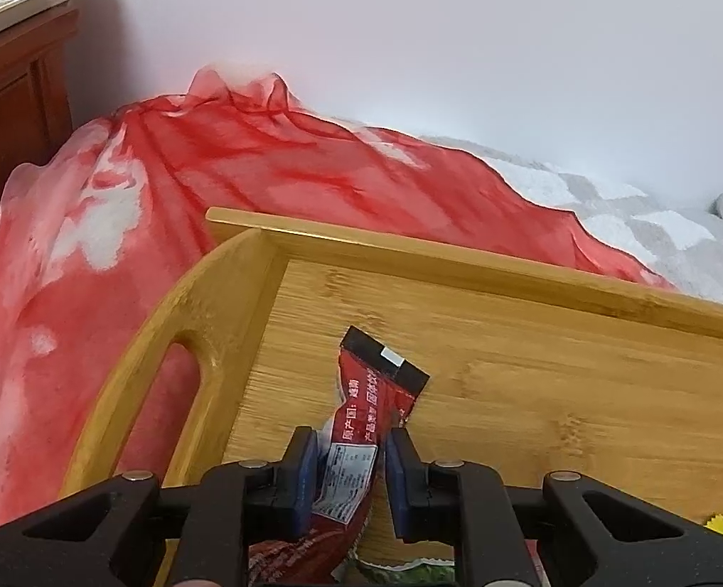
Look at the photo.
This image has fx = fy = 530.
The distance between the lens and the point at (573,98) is 427 mm.
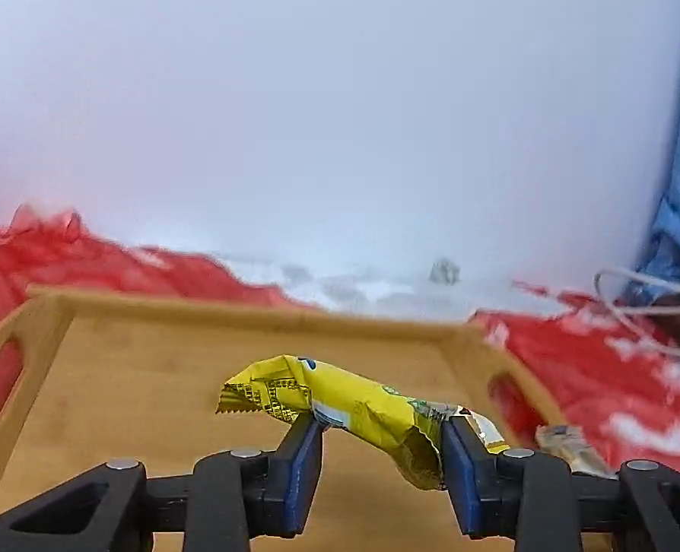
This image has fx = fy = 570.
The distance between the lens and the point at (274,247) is 692 mm.
